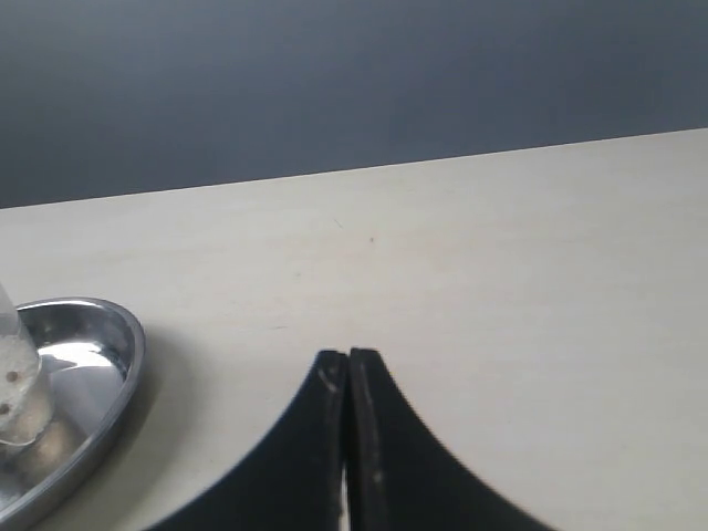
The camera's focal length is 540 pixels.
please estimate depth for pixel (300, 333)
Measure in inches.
15.3 in
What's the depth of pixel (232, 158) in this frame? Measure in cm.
89.0 cm
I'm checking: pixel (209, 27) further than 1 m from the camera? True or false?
false
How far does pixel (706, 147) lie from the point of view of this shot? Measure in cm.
52.3 cm
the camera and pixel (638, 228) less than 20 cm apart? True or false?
false
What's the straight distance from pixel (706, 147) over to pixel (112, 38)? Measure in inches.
29.0 in
